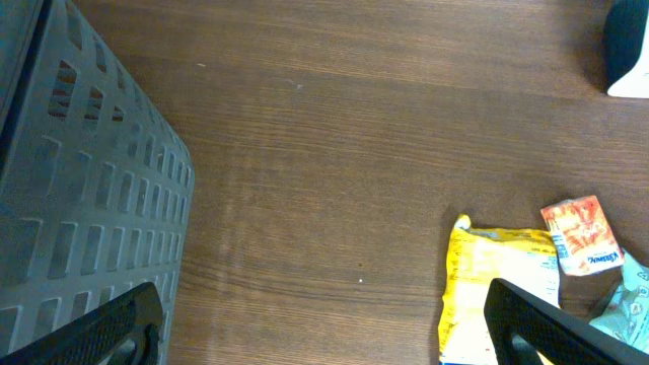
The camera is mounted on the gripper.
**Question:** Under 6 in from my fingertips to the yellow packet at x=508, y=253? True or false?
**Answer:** False

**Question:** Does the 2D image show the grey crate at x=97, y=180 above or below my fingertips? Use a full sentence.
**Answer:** In the 2D image, the grey crate at x=97, y=180 is above the fingertips.

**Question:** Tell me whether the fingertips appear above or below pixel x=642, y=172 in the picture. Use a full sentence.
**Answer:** In the picture, the fingertips are below pixel x=642, y=172.

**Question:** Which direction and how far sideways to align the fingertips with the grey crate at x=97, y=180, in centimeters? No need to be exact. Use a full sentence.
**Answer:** To be in line with the grey crate at x=97, y=180, the fingertips should slide 13 cm left.

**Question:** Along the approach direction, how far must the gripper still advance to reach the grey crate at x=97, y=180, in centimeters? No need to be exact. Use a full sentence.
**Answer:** Counting only the direction the gripper points, the grey crate at x=97, y=180 is ahead of the jaw tips by 10 cm.

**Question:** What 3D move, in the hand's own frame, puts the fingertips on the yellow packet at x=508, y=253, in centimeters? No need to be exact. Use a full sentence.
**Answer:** In the end effector's own frame, reaching the yellow packet at x=508, y=253 takes a move of 19 cm right, 15 cm down and 21 cm forward.

